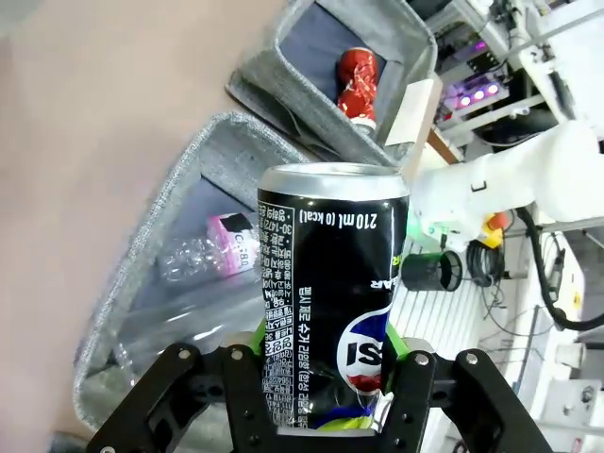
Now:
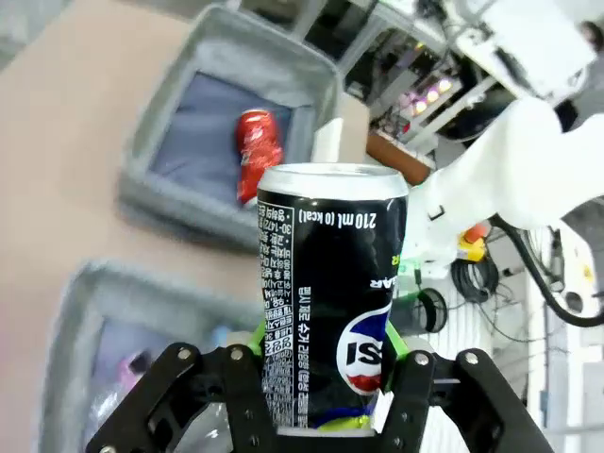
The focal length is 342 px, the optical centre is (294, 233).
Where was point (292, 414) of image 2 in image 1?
moved
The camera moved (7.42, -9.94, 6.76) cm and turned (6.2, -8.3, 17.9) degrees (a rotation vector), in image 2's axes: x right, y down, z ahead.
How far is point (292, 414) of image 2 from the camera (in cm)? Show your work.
Match in image 1: it moved, so can't triangulate
Depth ≈ 11.9 cm
